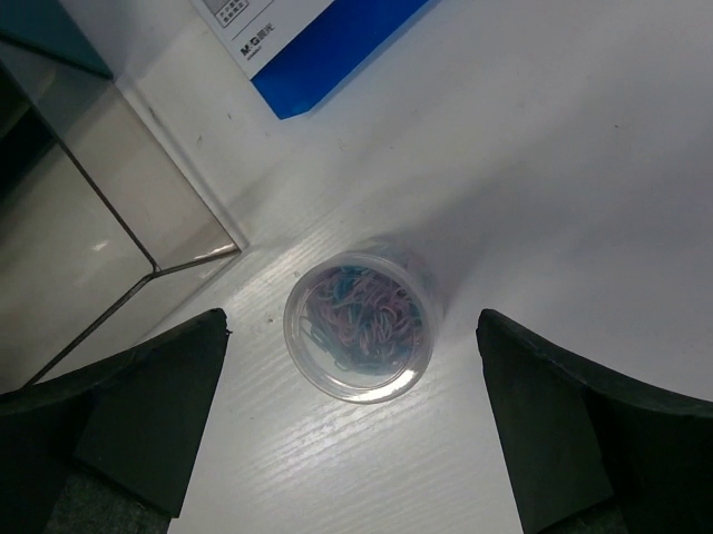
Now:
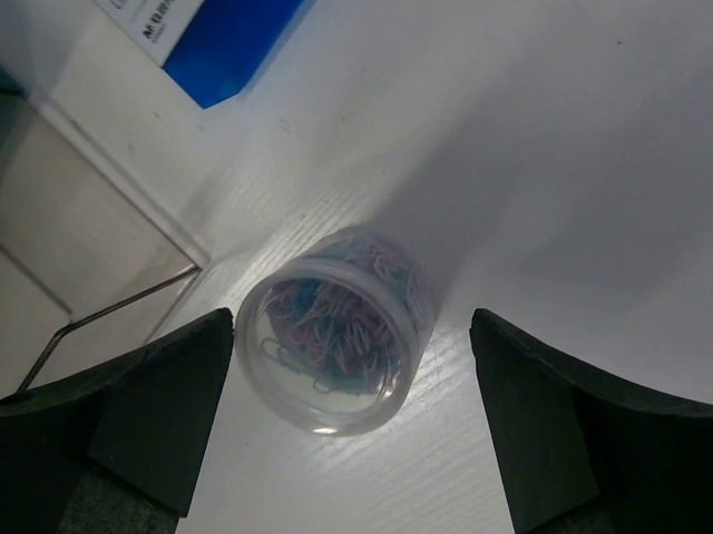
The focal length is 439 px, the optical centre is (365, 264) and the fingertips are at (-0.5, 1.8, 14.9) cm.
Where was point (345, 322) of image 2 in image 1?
[372, 312]
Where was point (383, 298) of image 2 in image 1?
[418, 292]
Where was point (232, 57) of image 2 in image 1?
[311, 82]
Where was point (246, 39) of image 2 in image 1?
[325, 70]
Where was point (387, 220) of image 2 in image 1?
[414, 235]
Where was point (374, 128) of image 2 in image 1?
[417, 159]
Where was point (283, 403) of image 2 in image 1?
[310, 372]
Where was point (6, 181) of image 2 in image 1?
[80, 145]
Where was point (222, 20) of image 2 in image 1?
[309, 52]
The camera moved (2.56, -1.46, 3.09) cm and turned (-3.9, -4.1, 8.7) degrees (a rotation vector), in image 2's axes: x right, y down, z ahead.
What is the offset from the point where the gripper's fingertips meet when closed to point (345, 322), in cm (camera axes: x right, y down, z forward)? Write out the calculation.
Match in image 1: (372, 312)
Lens distortion: small
Without the rotation = (372, 312) rotated by (3.9, 4.1, -8.7) degrees = (408, 278)
Parallax in x = 408 - 345 = 63 px
Pixels from centre = 408 - 365 = 43 px
Depth = (focal length × move right - pixels from centre × move ahead) / parallax = (439 × 2.56 - 43 × 3.09) / 63 = (1123.84 - 132.87) / 63 = 990.97 / 63 = 15.7 cm
Right of the camera = (x - centre x) × depth / focal length = (345 - 365) × 15.7 / 439 = -0.7 cm
Down from the camera = (y - centre y) × depth / focal length = (322 - 264) × 15.7 / 439 = 2.1 cm
From the fingertips = (right, down, depth) - fingertips = (-0.7, 2.1, 15.7) - (-0.5, 1.8, 14.9) = (-0.2, 0.3, 0.8) cm
Between the fingers? yes
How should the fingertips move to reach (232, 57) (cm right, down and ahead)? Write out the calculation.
Match in image 1: (311, 82)
Lens distortion: small
Without the rotation = (311, 82) rotated by (3.9, 4.1, -8.7) degrees = (312, 56)
Parallax in x = 312 - 232 = 80 px
Pixels from centre = 312 - 365 = -53 px
Depth = (focal length × move right - pixels from centre × move ahead) / parallax = (439 × 2.56 - (-53) × 3.09) / 80 = (1123.84 - (-163.77)) / 80 = 1287.61 / 80 = 16.1 cm
Right of the camera ≈ -4.9 cm
Down from the camera ≈ -7.7 cm
From the fingertips = (right, down, depth) - fingertips = (-4.9, -7.7, 16.1) - (-0.5, 1.8, 14.9) = (-4.4, -9.5, 1.2) cm
Between the fingers? no
